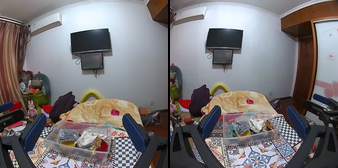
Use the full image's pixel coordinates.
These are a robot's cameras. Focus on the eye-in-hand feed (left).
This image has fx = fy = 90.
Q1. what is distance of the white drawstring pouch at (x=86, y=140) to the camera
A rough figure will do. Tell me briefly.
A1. Maybe 1 foot.

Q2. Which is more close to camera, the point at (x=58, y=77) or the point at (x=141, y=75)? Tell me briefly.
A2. It's the point at (x=141, y=75).

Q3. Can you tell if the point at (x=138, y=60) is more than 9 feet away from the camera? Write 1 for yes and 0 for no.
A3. 0

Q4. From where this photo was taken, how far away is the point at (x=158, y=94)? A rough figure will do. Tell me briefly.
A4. It's 5 feet away.

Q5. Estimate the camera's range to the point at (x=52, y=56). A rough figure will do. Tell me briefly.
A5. About 6 feet from the camera.

